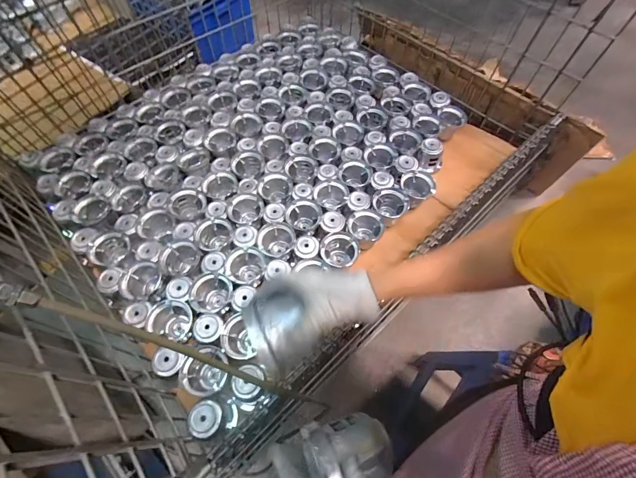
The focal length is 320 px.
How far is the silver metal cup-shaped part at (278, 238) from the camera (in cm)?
80.0
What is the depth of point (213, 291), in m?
0.70
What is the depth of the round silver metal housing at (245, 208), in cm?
83.5
